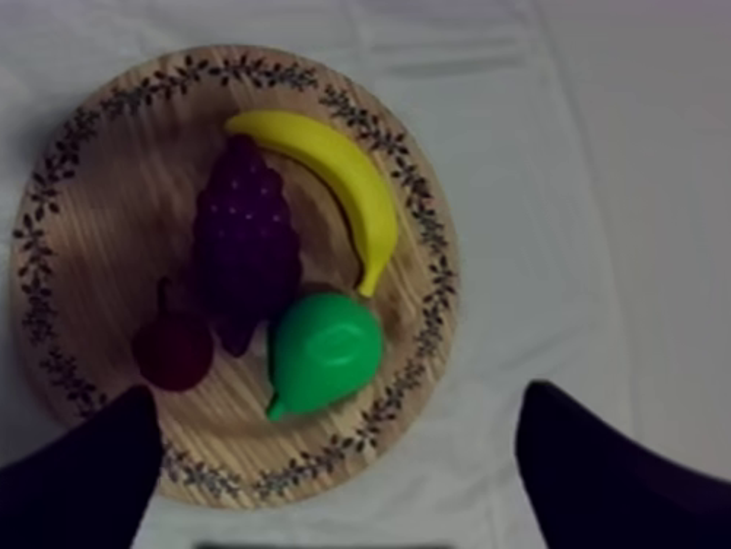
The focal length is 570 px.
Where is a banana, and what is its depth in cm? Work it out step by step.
Location: (286, 132)
Edge pixels: (270, 110), (390, 257)
Apparent size = √((390 - 270)² + (257 - 110)²) = 190 px
Real size ≈ 12.2 cm
Distance from the camera = focal length × real size / apparent size = 570 × 12.2 / 190 = 36.6 cm
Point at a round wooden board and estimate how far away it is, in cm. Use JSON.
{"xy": [102, 237], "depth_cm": 31.5}
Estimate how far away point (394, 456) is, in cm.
39.7
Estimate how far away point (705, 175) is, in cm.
41.8
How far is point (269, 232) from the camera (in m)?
0.314
